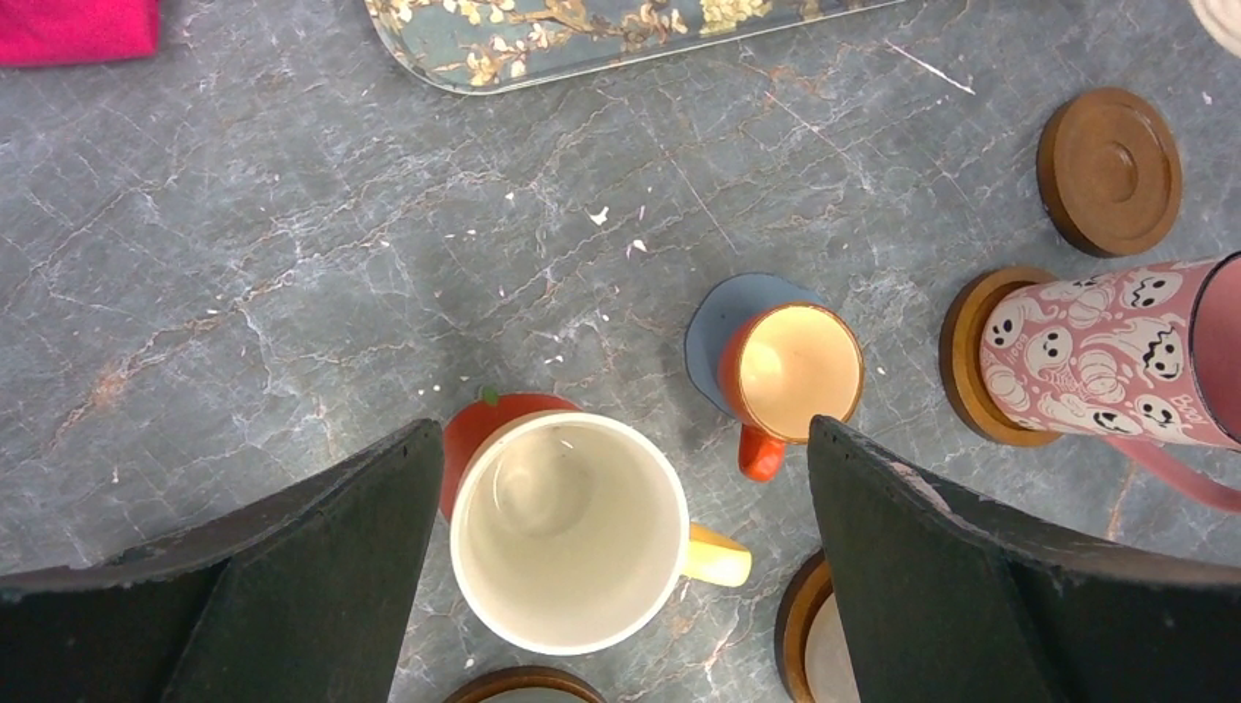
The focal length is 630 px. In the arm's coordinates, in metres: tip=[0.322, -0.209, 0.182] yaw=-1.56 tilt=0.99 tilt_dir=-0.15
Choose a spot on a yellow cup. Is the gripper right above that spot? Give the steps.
Yellow cup: at (564, 527)
Spot straight below the gripper: (576, 425)
Error right in the image ≈ 0.008 m
Error up in the image ≈ -0.051 m
Image right, in the arm's axes = (cos(yaw), sin(yaw)) = (cos(-1.56), sin(-1.56)) = (0.011, -1.000)
Image up, in the arm's axes = (-sin(yaw), cos(yaw)) = (1.000, 0.011)
Move = error right × image right + error up × image up = 0.008 × (0.011, -1.000) + (-0.051) × (1.000, 0.011) = (-0.051, -0.009) m
Goal = tip + move = (0.322, -0.209) + (-0.051, -0.009) = (0.271, -0.218) m
Length of the move = √((-0.051)² + (-0.009)²) = 0.052 m
Lined up (within 0.02 m)? 0.052 ≥ 0.02, so no
